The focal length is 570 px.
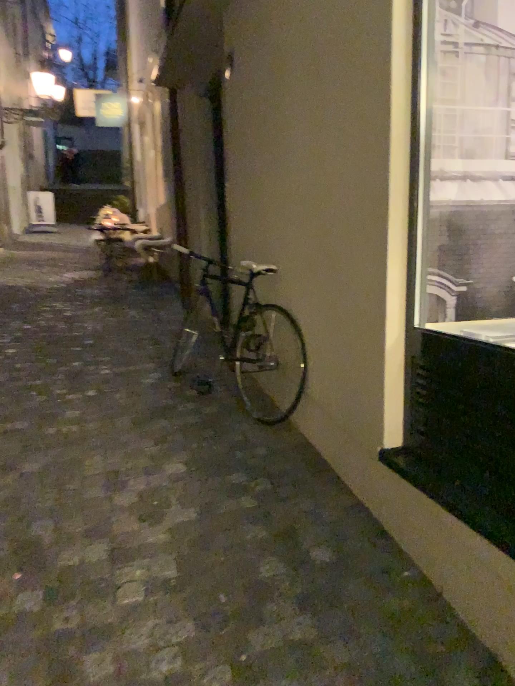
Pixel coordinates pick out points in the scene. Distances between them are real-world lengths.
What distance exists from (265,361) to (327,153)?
125 cm

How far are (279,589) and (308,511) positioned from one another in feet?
1.54

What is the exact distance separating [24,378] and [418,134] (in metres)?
3.10

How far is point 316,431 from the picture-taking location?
2693 mm

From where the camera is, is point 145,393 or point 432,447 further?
point 145,393

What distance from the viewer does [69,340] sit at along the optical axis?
4.87m

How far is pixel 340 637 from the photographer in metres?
1.65

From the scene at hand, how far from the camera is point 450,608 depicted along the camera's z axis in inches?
67.7

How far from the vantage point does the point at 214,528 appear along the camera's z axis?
2.21 meters

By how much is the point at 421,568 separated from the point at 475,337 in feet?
2.54

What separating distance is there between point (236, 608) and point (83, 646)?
0.46 m

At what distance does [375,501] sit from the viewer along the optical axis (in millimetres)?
2168

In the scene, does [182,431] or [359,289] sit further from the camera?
[182,431]

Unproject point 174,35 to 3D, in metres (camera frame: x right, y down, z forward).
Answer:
(-0.66, -2.40, 4.54)

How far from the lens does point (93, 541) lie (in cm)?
214

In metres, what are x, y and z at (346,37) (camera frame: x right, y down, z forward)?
(0.34, -1.12, 2.14)

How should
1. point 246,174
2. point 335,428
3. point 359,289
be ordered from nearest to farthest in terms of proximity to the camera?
point 359,289, point 335,428, point 246,174

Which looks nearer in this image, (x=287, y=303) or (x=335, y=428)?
(x=335, y=428)

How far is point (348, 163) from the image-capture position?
2.17 metres

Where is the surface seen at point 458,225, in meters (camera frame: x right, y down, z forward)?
(0.74, -0.40, 2.08)

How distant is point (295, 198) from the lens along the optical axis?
2.73 m

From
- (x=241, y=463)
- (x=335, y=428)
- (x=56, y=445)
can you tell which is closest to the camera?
(x=335, y=428)

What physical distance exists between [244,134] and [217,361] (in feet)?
4.93
